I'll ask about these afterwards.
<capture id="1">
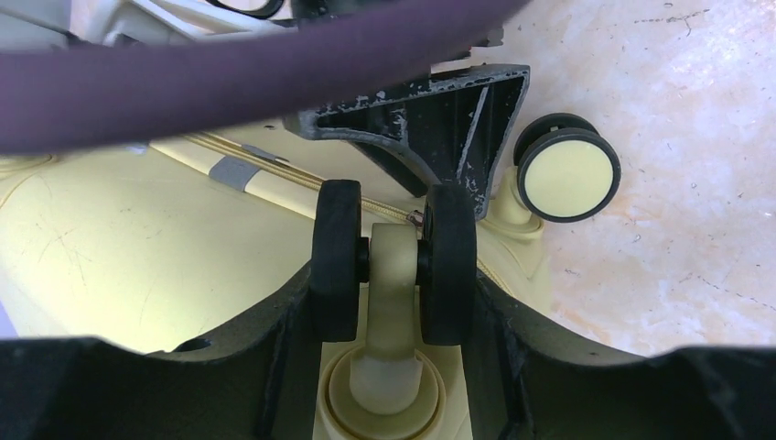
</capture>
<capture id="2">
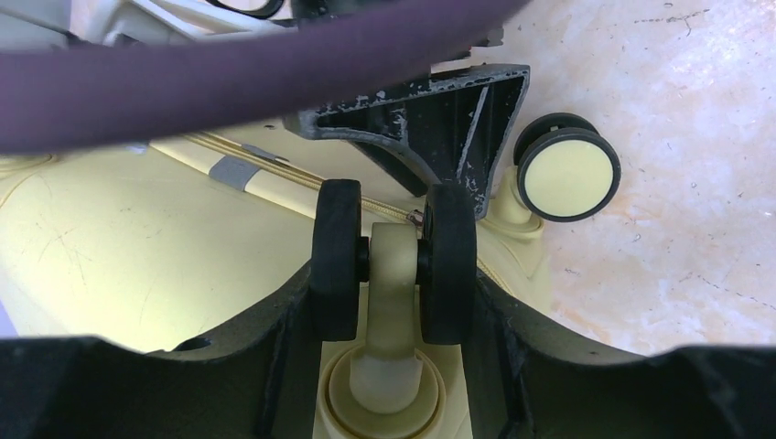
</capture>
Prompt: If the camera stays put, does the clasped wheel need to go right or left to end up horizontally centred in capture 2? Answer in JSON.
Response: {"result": "left"}

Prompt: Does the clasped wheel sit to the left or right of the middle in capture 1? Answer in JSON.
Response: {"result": "right"}

